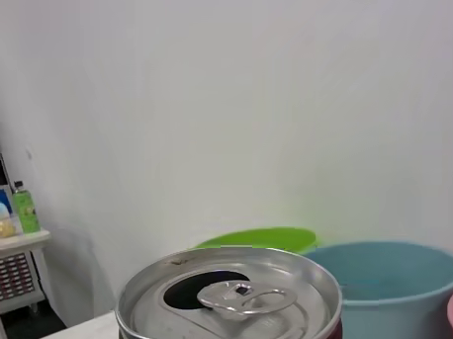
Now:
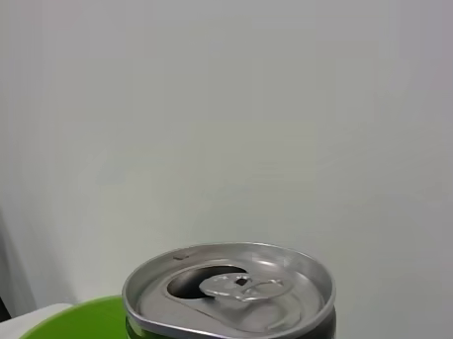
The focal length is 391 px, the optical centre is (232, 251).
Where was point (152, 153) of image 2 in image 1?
[255, 143]
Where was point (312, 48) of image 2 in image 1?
[359, 55]
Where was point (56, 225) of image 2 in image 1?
[160, 231]
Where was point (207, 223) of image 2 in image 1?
[299, 176]
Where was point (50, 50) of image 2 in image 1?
[167, 97]
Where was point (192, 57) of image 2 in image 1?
[284, 75]
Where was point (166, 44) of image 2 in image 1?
[266, 72]
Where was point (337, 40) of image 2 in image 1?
[372, 47]
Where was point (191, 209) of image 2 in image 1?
[286, 171]
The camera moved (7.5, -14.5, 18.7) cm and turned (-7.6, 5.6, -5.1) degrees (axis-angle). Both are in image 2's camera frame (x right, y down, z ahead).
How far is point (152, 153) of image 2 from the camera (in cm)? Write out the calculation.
In image 1: (255, 143)
Lens distortion: small
Corrected for the turn = (255, 143) rotated by (7.6, -5.6, 5.1) degrees = (229, 86)
Parallax in x = 229 - 152 = 77 px
Pixels from centre = 229 - 232 = -3 px
Depth = (focal length × move right - pixels from centre × move ahead) / parallax = (391 × 7.5 - (-3) × 18.7) / 77 = (2932.5 - (-56.1)) / 77 = 2988.6 / 77 = 38.8 cm
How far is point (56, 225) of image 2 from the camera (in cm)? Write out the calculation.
In image 1: (160, 231)
Lens distortion: small
Corrected for the turn = (160, 231) rotated by (7.6, -5.6, 5.1) degrees = (123, 169)
Parallax in x = 123 - 56 = 67 px
Pixels from centre = 123 - 232 = -109 px
Depth = (focal length × move right - pixels from centre × move ahead) / parallax = (391 × 7.5 - (-109) × 18.7) / 67 = (2932.5 - (-2038.3)) / 67 = 4970.8 / 67 = 74.2 cm
